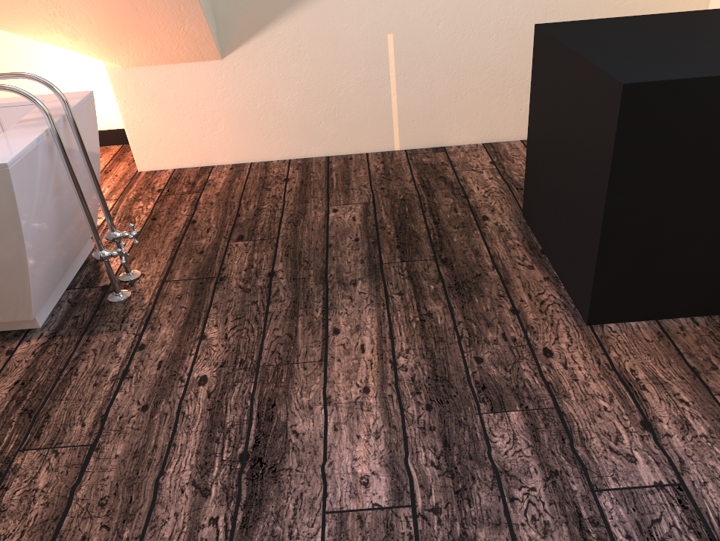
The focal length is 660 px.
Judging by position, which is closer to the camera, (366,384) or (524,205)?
(366,384)

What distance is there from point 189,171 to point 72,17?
36.2 inches

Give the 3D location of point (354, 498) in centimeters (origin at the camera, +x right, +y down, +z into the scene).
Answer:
(-1, 56, 159)

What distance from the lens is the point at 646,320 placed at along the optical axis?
2.10 m

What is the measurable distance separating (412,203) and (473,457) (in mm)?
1573

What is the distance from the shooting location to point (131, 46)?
325 centimetres

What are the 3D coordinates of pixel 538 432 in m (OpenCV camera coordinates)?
(0.47, 0.43, 1.72)

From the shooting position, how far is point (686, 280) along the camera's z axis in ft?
6.61

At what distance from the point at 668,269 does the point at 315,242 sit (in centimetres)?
137

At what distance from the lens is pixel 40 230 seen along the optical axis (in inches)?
84.2

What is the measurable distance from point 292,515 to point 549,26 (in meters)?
1.85

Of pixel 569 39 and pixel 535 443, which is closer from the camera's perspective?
pixel 535 443

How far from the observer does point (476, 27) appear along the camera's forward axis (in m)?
3.34

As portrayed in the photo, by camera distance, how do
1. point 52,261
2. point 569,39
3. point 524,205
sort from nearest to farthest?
1. point 569,39
2. point 52,261
3. point 524,205

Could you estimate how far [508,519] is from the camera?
4.93 ft

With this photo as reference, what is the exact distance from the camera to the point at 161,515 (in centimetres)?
160

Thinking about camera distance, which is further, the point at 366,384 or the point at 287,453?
the point at 366,384

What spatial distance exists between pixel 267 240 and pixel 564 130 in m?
1.29

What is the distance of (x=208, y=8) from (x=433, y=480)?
2521mm

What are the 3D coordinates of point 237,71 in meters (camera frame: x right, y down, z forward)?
(-0.62, -1.02, 3.41)

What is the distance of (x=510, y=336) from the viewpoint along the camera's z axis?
209 centimetres

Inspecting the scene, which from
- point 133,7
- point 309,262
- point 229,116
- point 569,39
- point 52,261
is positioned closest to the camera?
point 569,39

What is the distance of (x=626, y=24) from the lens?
2292 mm
